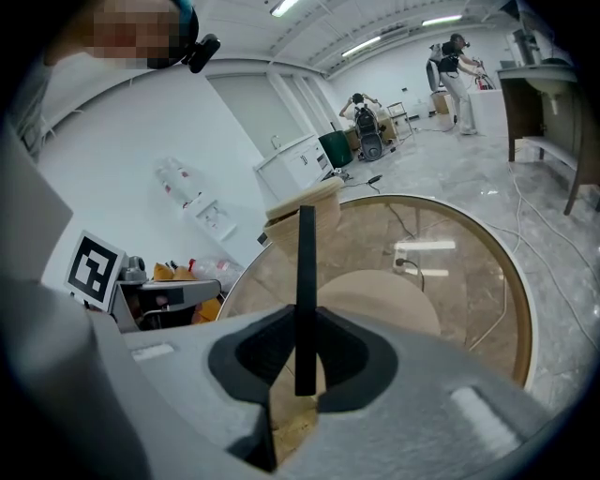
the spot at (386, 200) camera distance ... 34 cm
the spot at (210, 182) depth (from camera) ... 132 cm
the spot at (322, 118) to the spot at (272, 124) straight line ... 189 cm
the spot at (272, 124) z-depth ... 214 cm
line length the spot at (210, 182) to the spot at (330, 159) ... 210 cm
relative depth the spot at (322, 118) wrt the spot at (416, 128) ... 101 cm
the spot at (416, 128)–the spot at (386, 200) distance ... 370 cm
